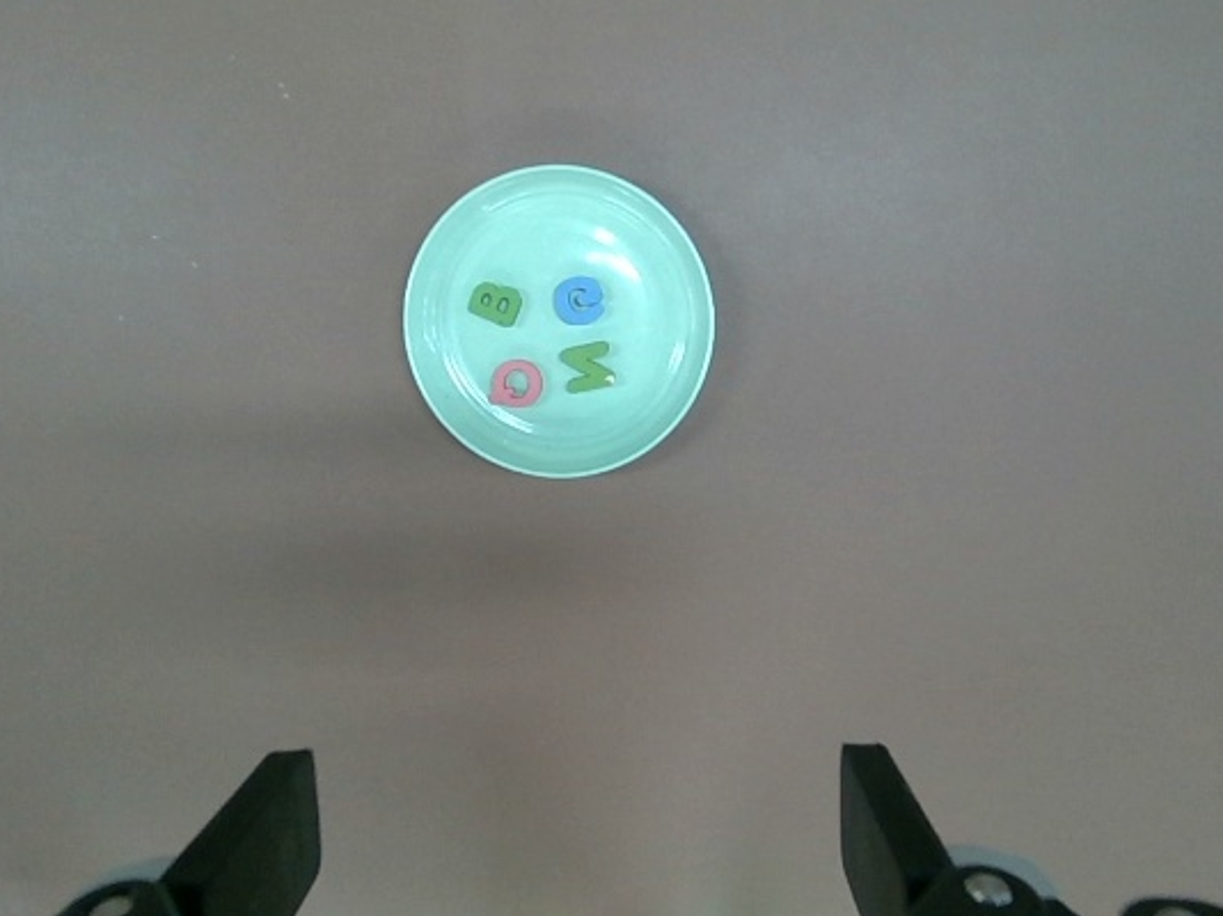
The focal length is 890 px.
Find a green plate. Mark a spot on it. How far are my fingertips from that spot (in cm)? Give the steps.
Where the fingertips would meet: at (578, 761), depth ≈ 16.4 cm
Green plate: at (557, 308), depth ≈ 58.3 cm
Ahead = object depth - fingertip depth = 58.3 - 16.4 = 41.9 cm
Right of the fingertips ≈ -4.1 cm
Down from the fingertips ≈ -14.6 cm
Distance = √(ahead² + right² + down²) = √(41.9² + (-4.1)² + (-14.6)²) = 44.6 cm
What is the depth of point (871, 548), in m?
0.610
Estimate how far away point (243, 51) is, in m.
0.566
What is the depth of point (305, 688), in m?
0.637
